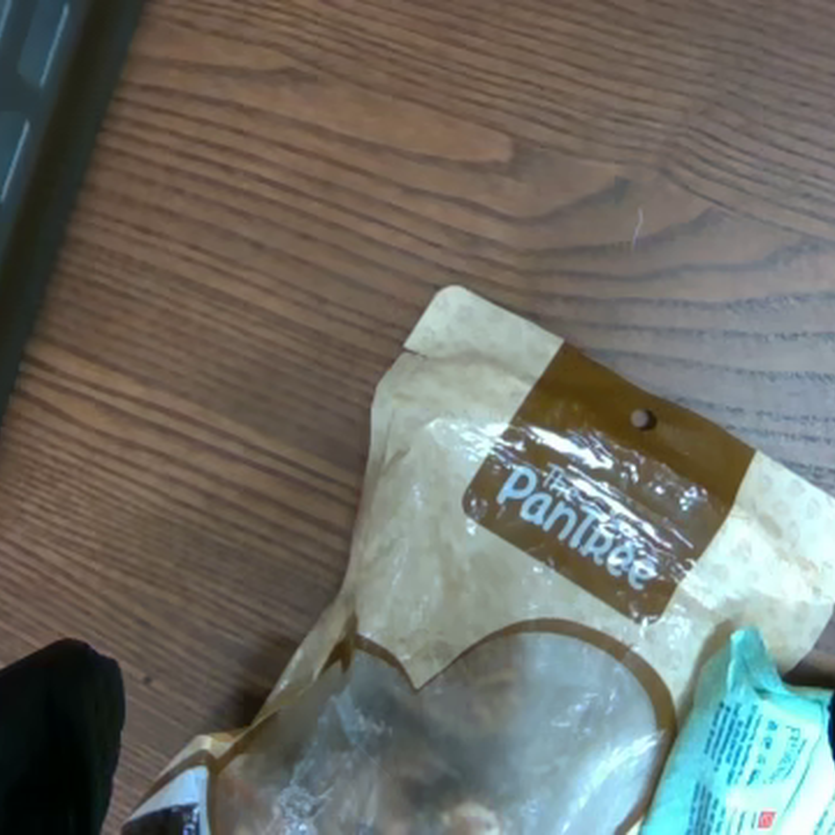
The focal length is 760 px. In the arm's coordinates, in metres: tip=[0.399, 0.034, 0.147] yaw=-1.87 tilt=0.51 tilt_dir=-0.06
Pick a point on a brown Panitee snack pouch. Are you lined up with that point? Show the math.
Brown Panitee snack pouch: pixel (583, 534)
Where the gripper would land: (521, 551)
Error right in the picture ~ 0.018 m
Error up in the picture ~ 0.005 m
Picture right, in the arm's axes = (cos(yaw), sin(yaw)) = (cos(-1.87), sin(-1.87)) = (-0.295, -0.956)
Picture up, in the arm's axes = (-sin(yaw), cos(yaw)) = (0.956, -0.295)
Move = error right * picture right + error up * picture up = 0.018 * (-0.295, -0.956) + 0.005 * (0.956, -0.295) = (-0.001, -0.019) m
New position = tip + move = (0.399, 0.034) + (-0.001, -0.019) = (0.398, 0.015) m
Distance to move = sqrt((-0.001)**2 + (-0.019)**2) = 0.019 m
Lined up (within 0.02 m)? 0.019 < 0.02, so yes
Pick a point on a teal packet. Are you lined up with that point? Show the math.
Teal packet: pixel (752, 780)
Where the gripper would land: (521, 551)
Error right in the picture ~ 0.064 m
Error up in the picture ~ -0.060 m
Picture right, in the arm's axes = (cos(yaw), sin(yaw)) = (cos(-1.87), sin(-1.87)) = (-0.295, -0.956)
Picture up, in the arm's axes = (-sin(yaw), cos(yaw)) = (0.956, -0.295)
Move = error right * picture right + error up * picture up = 0.064 * (-0.295, -0.956) + (-0.060) * (0.956, -0.295) = (-0.076, -0.043) m
New position = tip + move = (0.399, 0.034) + (-0.076, -0.043) = (0.323, -0.009) m
Distance to move = sqrt((-0.076)**2 + (-0.043)**2) = 0.087 m
Lined up (within 0.02 m)? 0.087 >= 0.02, so no
